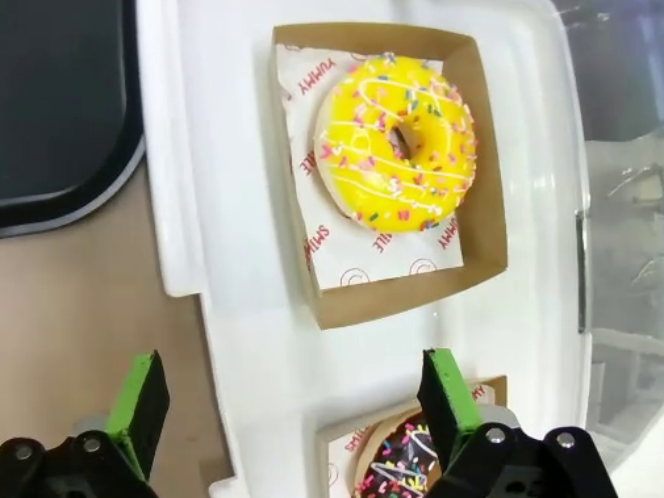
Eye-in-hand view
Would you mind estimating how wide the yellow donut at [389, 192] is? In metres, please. around 0.089 metres
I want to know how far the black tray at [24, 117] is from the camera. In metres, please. around 0.186 metres
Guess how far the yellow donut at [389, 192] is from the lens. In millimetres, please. around 227 millimetres
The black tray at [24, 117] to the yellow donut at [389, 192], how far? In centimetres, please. around 17.8 centimetres
